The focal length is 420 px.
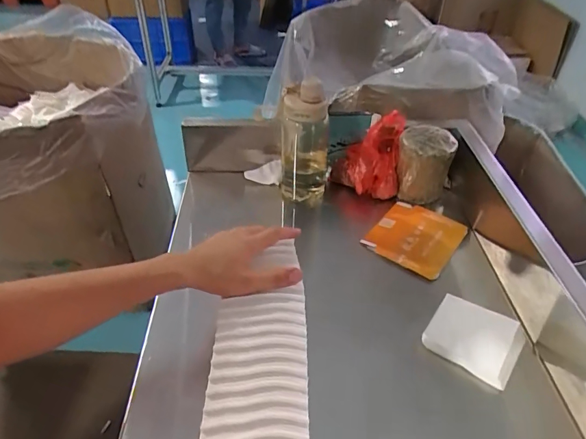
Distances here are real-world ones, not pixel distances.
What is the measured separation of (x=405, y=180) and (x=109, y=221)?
0.954 m

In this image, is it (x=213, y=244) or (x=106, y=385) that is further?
(x=106, y=385)

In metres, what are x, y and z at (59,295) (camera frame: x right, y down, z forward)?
(-0.224, 0.073, 0.406)

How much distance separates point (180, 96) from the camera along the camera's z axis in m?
2.715

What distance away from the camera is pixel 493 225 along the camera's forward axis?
0.695 m

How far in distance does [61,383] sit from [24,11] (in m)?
1.339

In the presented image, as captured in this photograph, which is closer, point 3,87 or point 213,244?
point 213,244

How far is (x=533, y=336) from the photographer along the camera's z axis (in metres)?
0.548

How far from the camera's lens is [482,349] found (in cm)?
51.6

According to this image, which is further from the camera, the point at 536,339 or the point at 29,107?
the point at 29,107

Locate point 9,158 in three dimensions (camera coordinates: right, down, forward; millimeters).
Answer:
(-704, -152, 1052)

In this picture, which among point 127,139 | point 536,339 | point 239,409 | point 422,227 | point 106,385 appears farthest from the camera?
point 106,385

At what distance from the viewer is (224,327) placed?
0.445 metres

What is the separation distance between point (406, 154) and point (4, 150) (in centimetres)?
96.4

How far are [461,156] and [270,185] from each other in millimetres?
372

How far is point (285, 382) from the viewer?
0.404 metres

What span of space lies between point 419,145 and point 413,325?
0.305 metres

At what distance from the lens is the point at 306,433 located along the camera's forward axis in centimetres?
37.0

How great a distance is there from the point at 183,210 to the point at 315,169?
281 millimetres

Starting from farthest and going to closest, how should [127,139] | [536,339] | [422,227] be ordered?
[127,139]
[422,227]
[536,339]

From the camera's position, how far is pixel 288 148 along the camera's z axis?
741 millimetres

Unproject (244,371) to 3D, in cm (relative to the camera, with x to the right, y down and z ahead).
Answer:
(-4.8, 14.8, 41.2)

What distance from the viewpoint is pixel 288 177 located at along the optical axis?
0.767m
